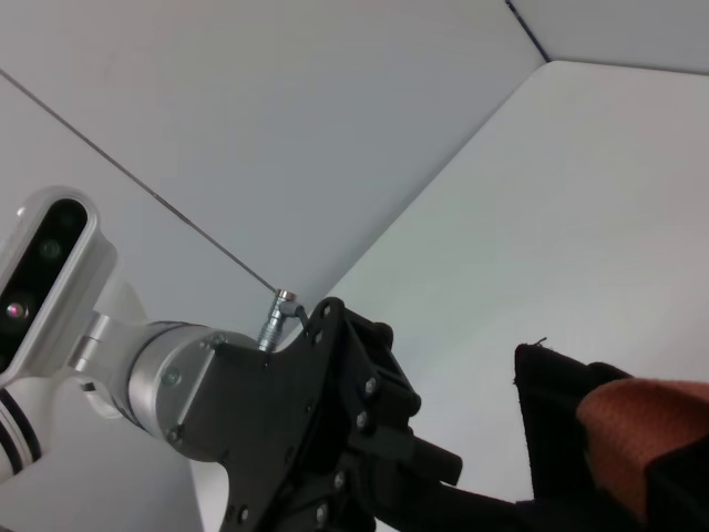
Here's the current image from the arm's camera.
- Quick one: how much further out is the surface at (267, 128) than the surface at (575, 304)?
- 18.5 centimeters
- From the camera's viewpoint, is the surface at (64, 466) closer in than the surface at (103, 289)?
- Nope
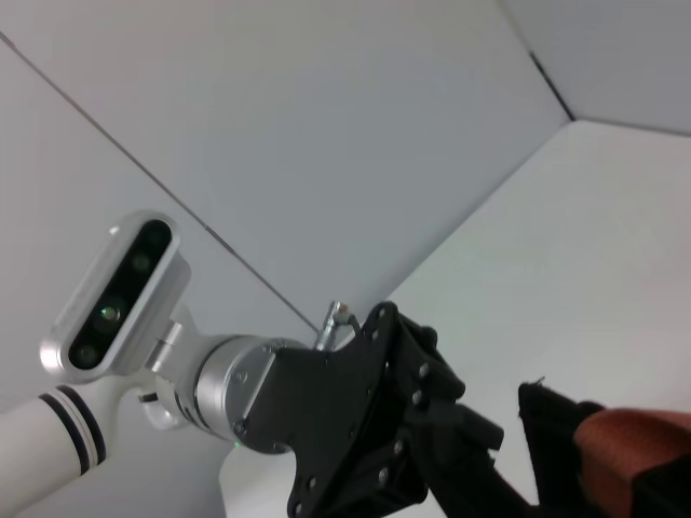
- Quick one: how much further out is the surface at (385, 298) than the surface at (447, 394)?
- 60.8 centimeters
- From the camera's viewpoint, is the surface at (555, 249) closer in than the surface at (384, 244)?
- Yep
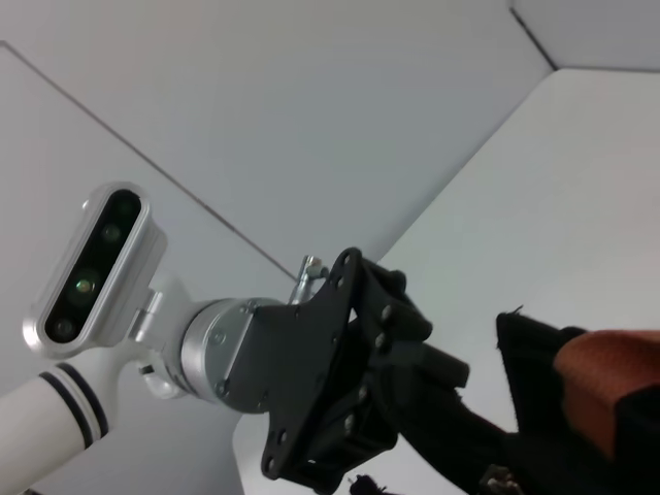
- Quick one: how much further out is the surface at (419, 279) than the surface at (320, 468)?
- 46.8 centimeters
